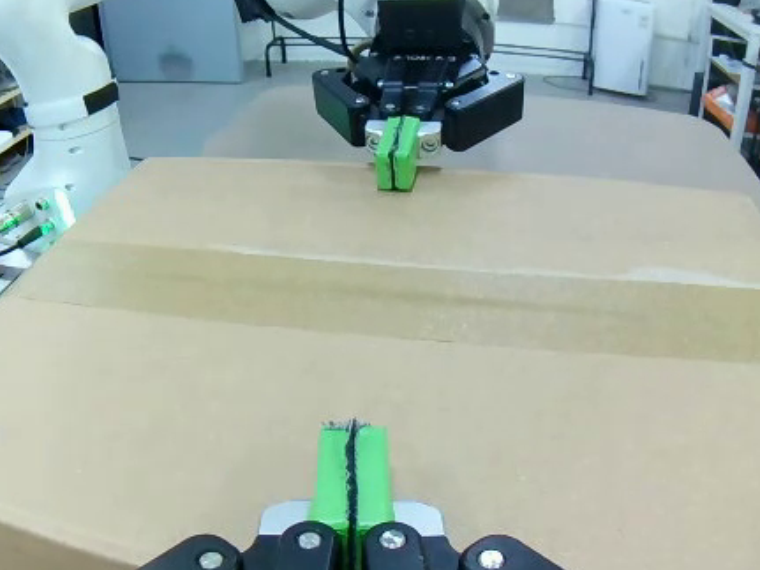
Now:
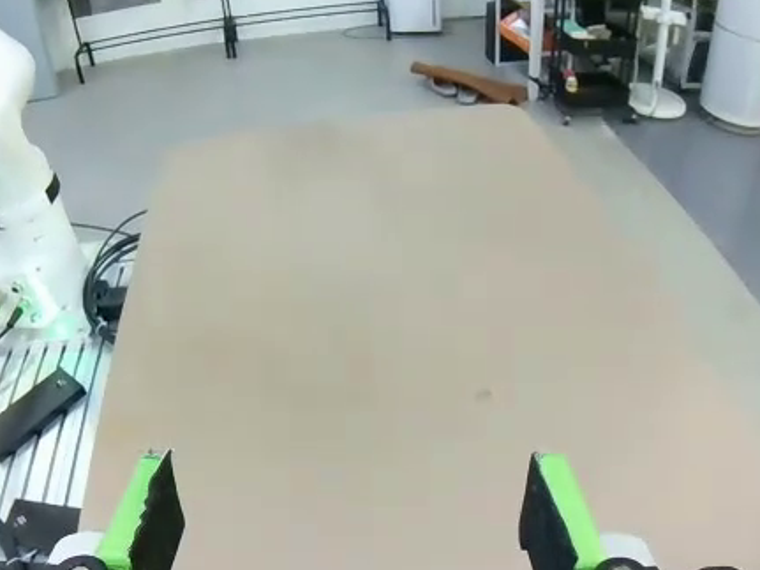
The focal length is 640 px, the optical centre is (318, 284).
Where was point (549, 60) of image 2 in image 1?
[750, 144]
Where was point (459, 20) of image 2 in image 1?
[664, 89]
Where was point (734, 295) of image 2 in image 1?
out of view
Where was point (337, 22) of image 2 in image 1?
[539, 66]
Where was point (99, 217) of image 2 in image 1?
hidden
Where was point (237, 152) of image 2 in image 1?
hidden
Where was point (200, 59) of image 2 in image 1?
hidden
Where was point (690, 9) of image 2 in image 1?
out of view
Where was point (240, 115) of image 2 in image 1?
hidden
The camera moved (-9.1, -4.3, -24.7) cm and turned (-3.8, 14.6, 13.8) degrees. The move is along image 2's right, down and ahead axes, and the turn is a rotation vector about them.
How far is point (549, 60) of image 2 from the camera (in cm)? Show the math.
Match in image 1: (750, 144)
Lens distortion: too large to triangulate
Estimated depth ~ 289.3 cm
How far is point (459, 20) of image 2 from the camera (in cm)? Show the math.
Match in image 1: (664, 89)
Lens distortion: too large to triangulate
Estimated depth ~ 411.6 cm
